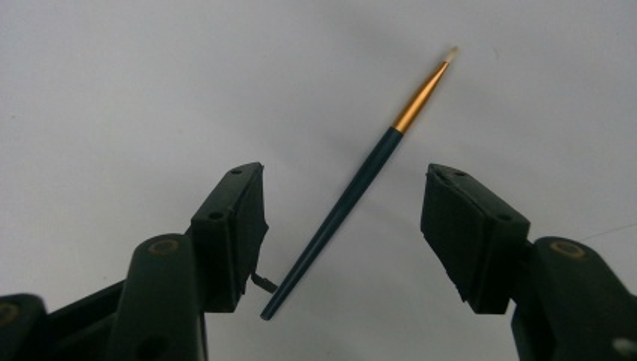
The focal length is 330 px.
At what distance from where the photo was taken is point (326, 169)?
156 mm

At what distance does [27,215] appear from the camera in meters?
0.164

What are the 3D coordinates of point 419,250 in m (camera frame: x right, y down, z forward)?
(0.049, 0.034, 0.158)

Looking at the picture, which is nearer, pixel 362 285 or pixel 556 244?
pixel 556 244

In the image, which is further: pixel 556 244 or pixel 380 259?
pixel 380 259

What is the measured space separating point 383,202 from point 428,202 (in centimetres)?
5.3

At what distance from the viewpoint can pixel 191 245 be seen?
70mm

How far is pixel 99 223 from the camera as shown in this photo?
0.162 meters

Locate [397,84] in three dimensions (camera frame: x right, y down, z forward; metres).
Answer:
(0.037, -0.044, 0.152)

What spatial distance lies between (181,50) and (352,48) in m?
0.081

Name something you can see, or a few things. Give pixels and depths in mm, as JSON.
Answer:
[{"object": "paintbrush", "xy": [353, 193], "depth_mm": 152}]

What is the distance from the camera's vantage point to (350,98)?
0.502 feet

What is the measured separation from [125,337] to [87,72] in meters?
0.156

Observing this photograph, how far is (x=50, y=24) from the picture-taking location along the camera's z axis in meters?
0.156

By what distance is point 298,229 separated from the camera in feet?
0.520

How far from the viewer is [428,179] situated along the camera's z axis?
0.339 feet

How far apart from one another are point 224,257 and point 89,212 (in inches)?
5.11
